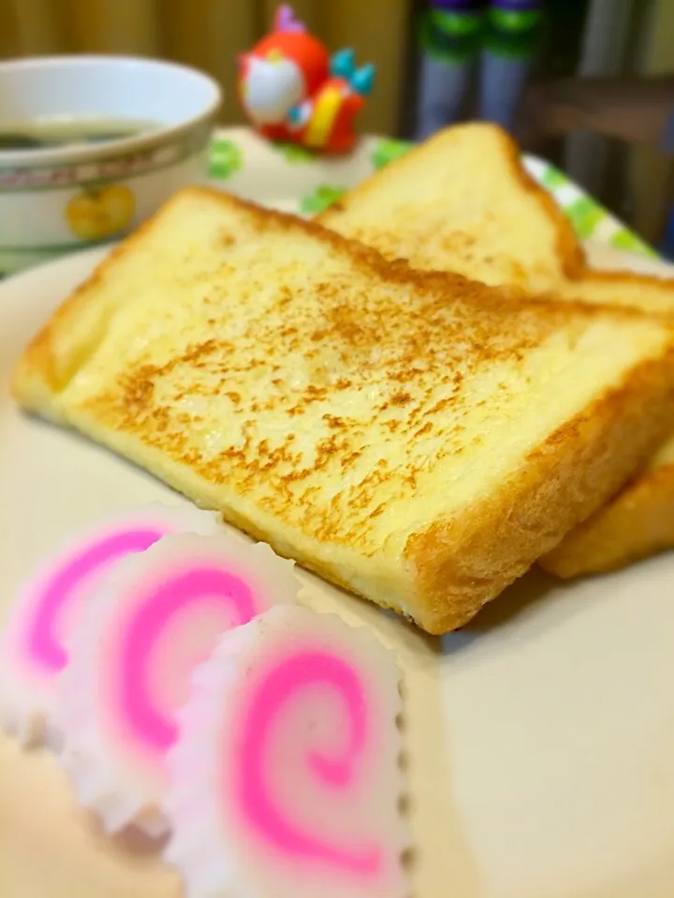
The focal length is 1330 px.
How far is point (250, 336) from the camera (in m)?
0.241
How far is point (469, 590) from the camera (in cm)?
19.4
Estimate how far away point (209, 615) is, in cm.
18.3
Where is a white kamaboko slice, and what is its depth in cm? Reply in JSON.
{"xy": [154, 661], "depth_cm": 17.6}
